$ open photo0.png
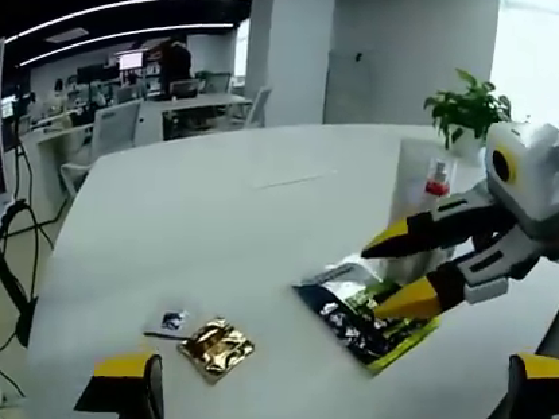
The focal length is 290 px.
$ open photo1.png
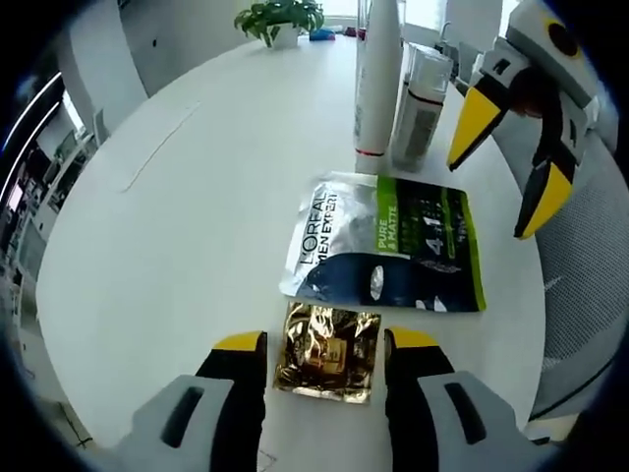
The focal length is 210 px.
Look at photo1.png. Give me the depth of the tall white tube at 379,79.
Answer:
98 mm.
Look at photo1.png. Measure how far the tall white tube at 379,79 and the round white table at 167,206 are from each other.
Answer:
237 mm.
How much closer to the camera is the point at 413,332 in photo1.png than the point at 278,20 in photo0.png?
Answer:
2404 mm.
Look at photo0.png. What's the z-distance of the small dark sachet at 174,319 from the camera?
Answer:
296 mm.
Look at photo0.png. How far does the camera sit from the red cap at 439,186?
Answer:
309 mm.
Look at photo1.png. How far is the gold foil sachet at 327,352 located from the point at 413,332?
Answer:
56 mm.
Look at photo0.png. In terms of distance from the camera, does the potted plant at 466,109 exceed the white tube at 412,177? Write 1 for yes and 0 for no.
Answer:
1
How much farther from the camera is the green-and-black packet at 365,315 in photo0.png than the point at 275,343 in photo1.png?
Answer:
168 mm.
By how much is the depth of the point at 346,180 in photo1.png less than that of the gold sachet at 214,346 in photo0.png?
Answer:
83 mm.
